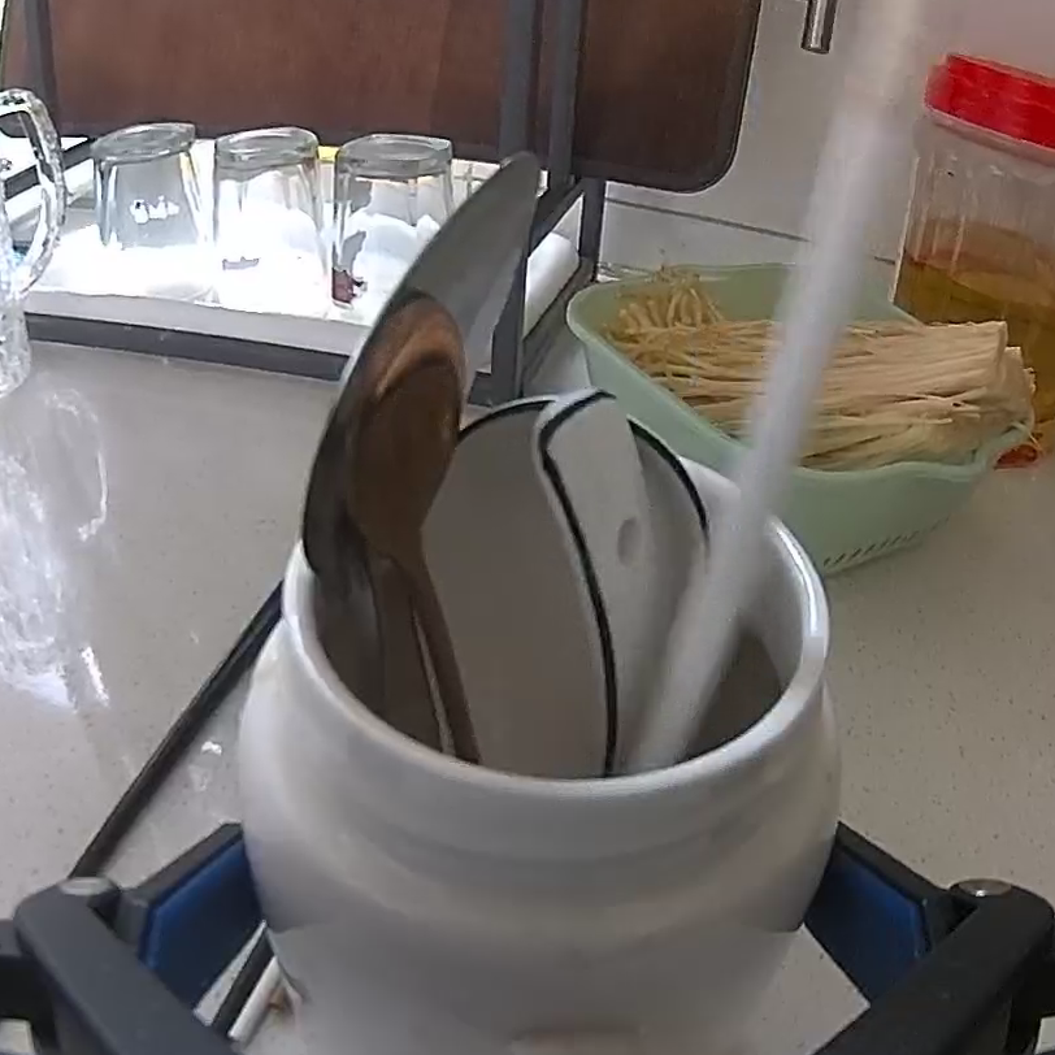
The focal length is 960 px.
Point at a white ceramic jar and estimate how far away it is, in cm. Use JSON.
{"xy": [480, 933], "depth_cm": 8.9}
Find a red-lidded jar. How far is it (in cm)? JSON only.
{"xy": [1020, 160], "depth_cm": 31.1}
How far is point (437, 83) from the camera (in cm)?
37.8
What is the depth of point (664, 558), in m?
0.115
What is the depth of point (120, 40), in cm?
38.2
